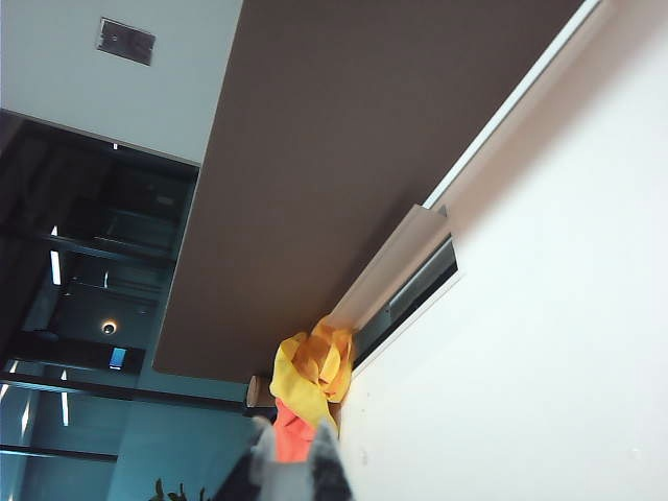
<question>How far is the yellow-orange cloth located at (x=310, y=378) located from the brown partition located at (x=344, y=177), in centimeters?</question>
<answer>Approx. 44.2 centimeters.</answer>
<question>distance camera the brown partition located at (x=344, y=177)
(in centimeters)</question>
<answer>Approx. 65.9 centimeters.</answer>
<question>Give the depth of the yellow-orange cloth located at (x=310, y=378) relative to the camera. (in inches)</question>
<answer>Approx. 36.2 inches.</answer>
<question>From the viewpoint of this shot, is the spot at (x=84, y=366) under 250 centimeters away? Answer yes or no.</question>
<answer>No.</answer>
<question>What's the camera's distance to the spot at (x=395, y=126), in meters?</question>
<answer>Approx. 0.592 meters.</answer>
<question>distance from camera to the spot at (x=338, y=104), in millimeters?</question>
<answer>Approx. 563 millimeters.</answer>
